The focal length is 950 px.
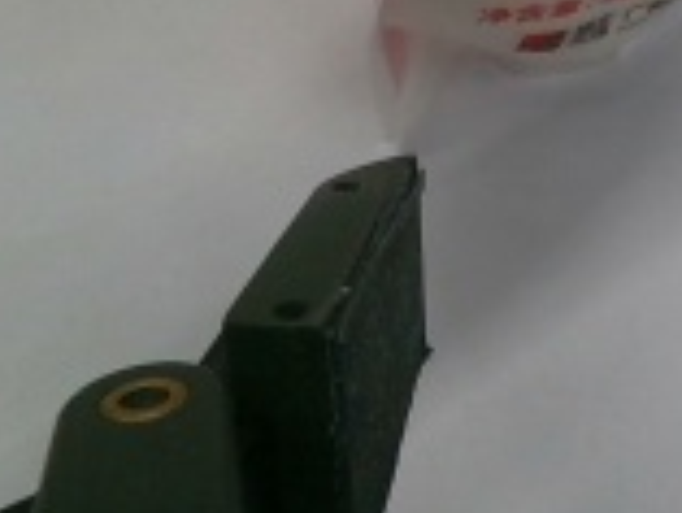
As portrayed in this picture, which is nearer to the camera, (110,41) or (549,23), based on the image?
(549,23)

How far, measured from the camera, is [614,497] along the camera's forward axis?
0.520 ft

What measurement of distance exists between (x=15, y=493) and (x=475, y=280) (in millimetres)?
82

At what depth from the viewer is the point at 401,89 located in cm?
17.9

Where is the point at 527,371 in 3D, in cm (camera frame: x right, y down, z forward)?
(3.3, 2.1, 16.7)

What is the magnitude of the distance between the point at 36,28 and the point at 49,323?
58 millimetres

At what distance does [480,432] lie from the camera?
16.4 centimetres

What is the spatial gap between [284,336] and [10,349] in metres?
0.11

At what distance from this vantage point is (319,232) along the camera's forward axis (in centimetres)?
9.1

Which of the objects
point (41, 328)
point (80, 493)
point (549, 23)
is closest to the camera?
point (80, 493)

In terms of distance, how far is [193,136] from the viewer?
18.4 centimetres

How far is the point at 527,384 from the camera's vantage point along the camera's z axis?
166 millimetres

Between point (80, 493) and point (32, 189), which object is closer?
point (80, 493)

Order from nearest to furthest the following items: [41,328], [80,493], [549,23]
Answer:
[80,493]
[549,23]
[41,328]

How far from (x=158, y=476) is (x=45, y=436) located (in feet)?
0.35

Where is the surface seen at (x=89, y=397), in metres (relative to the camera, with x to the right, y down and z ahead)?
(-0.018, 0.010, 0.077)

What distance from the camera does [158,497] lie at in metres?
0.07

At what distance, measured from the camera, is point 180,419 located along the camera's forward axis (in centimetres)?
7.3

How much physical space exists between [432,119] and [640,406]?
67 mm

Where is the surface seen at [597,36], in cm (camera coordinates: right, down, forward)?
(4.6, -4.0, 16.6)

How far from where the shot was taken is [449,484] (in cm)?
16.1

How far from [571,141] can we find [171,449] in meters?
0.13

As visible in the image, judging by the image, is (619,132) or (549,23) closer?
(549,23)
